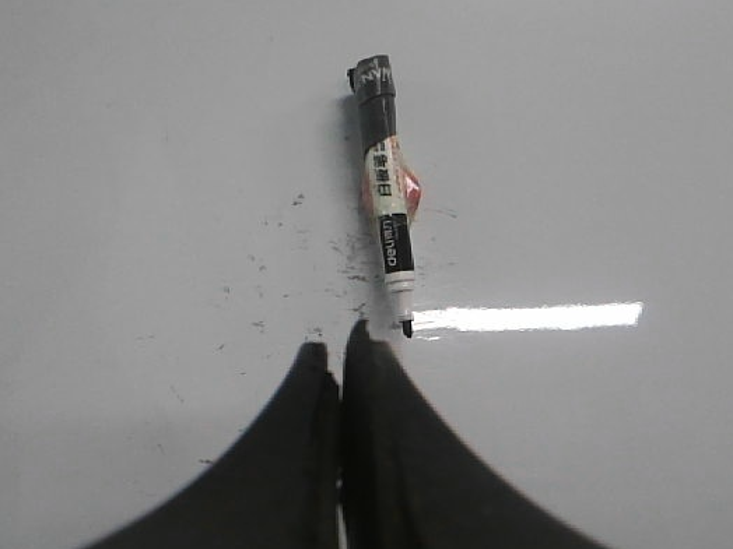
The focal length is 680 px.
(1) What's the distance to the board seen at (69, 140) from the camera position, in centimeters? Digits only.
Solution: 35.3
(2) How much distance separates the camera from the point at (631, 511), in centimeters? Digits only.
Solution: 33.4
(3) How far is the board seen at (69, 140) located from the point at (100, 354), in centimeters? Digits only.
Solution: 11.3
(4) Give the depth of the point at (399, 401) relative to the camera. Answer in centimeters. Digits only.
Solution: 10.0
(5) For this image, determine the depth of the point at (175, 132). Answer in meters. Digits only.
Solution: 0.355
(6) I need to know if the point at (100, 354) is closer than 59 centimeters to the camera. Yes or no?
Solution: yes
